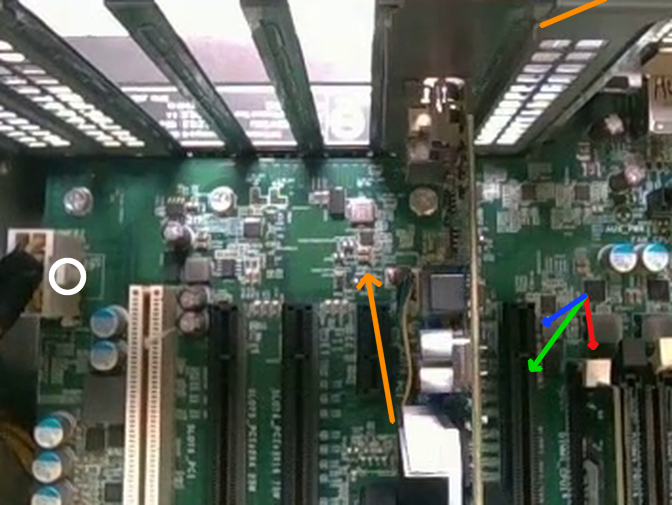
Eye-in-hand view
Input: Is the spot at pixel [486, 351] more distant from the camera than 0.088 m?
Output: Yes.
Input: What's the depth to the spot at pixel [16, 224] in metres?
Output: 0.221 m.
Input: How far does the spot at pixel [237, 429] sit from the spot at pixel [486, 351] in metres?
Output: 0.074 m.
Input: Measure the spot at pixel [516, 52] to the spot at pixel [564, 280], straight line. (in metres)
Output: 0.099 m.
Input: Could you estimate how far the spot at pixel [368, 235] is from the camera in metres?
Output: 0.218 m.
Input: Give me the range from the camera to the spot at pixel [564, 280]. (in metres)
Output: 0.214 m.
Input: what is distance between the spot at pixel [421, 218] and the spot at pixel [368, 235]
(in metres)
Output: 0.016 m.
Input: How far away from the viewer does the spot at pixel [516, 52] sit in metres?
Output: 0.132 m.
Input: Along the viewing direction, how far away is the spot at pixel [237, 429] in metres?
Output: 0.214 m.
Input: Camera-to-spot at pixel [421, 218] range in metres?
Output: 0.218 m.
